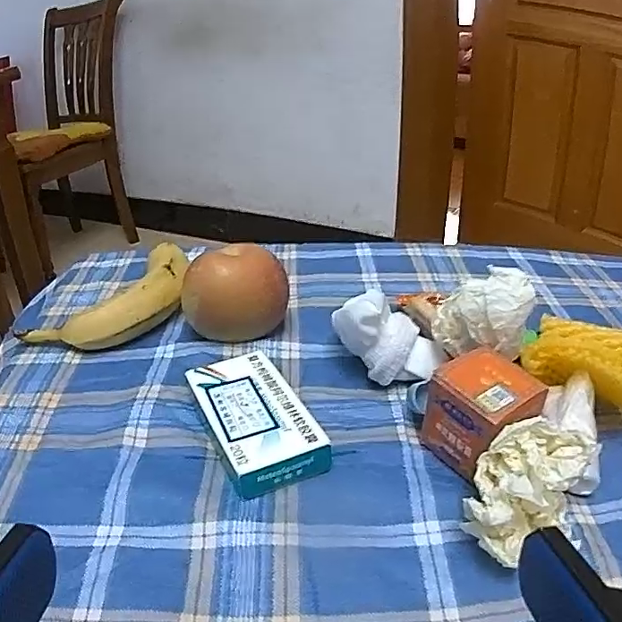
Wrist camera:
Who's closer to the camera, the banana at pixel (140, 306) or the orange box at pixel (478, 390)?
Pretty sure it's the orange box.
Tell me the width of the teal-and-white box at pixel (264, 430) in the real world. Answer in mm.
My estimate is 50 millimetres.
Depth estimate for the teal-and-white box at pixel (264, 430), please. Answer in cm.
I'd say 27.4 centimetres.
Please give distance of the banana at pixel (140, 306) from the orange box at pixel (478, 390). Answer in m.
About 0.231 metres.
